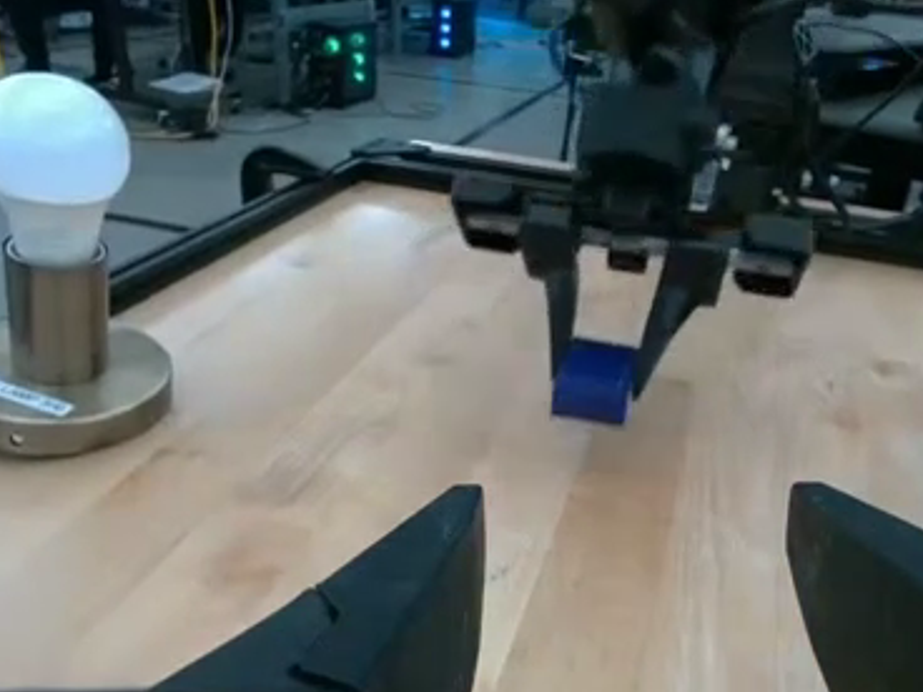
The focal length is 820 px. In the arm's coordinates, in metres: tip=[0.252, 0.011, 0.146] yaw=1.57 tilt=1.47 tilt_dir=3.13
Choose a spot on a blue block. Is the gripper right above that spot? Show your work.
Blue block: pixel (593, 382)
Where the gripper would land: below the picture
Error right in the picture ≈ 0.015 m
Error up in the picture ≈ 0.243 m
Picture right, in the arm's axes = (cos(yaw), sin(yaw)) = (cos(1.57), sin(1.57)) = (0.001, 1.000)
Picture up, in the arm's axes = (-sin(yaw), cos(yaw)) = (-1.000, 0.001)
Move = error right × picture right + error up × picture up = 0.015 × (0.001, 1.000) + 0.243 × (-1.000, 0.001) = (-0.243, 0.015) m
New position = tip + move = (0.252, 0.011) + (-0.243, 0.015) = (0.009, 0.026) m
Length of the move = √((-0.243)² + 0.015²) = 0.243 m
Lined up (within 0.02 m)? 0.243 ≥ 0.02, so no
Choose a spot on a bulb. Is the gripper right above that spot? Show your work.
Bulb: pixel (46, 134)
Where the gripper would land: below the picture
Error right in the picture ≈ -0.217 m
Error up in the picture ≈ 0.241 m
Picture right, in the arm's axes = (cos(yaw), sin(yaw)) = (cos(1.57), sin(1.57)) = (0.001, 1.000)
Picture up, in the arm's axes = (-sin(yaw), cos(yaw)) = (-1.000, 0.001)
Move = error right × picture right + error up × picture up = -0.217 × (0.001, 1.000) + 0.241 × (-1.000, 0.001) = (-0.241, -0.217) m
New position = tip + move = (0.252, 0.011) + (-0.241, -0.217) = (0.011, -0.206) m
Length of the move = √((-0.241)² + (-0.217)²) = 0.324 m
Lined up (within 0.02 m)? 0.324 ≥ 0.02, so no
